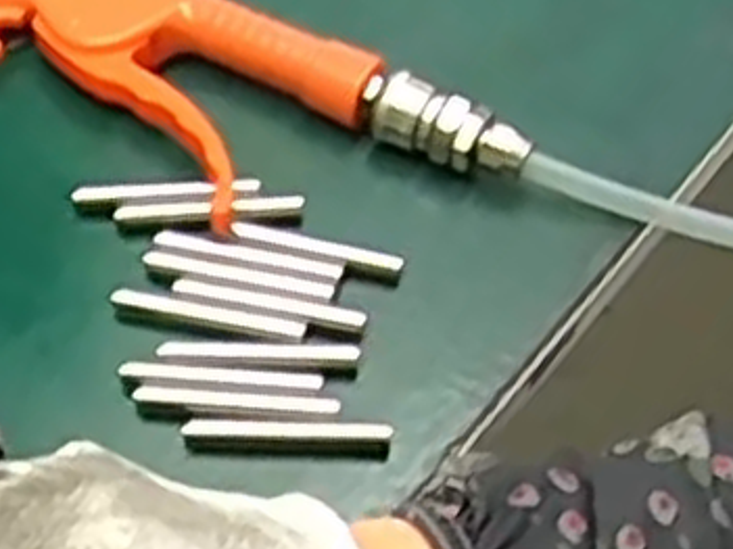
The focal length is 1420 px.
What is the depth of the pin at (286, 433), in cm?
39.7
